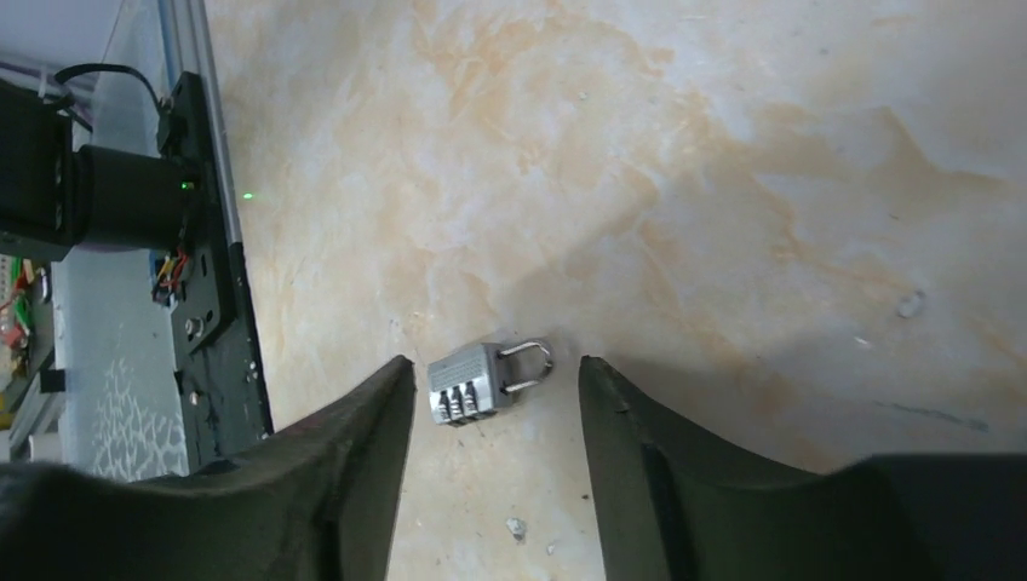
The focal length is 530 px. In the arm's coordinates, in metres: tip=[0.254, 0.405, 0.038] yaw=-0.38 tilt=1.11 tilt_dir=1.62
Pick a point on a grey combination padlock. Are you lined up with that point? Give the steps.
Grey combination padlock: at (472, 381)
Spot straight below the gripper: (546, 363)
Error right in the picture ≈ -0.024 m
Error up in the picture ≈ -0.006 m
Picture right, in the arm's axes = (cos(yaw), sin(yaw)) = (cos(-0.38), sin(-0.38)) = (0.929, -0.371)
Picture up, in the arm's axes = (-sin(yaw), cos(yaw)) = (0.371, 0.929)
Move = error right × picture right + error up × picture up = -0.024 × (0.929, -0.371) + (-0.006) × (0.371, 0.929) = (-0.025, 0.003) m
Target = tip + move = (0.254, 0.405) + (-0.025, 0.003) = (0.229, 0.408) m
Length of the move = √((-0.025)² + 0.003²) = 0.025 m
Lined up (within 0.02 m)? 0.025 ≥ 0.02, so no
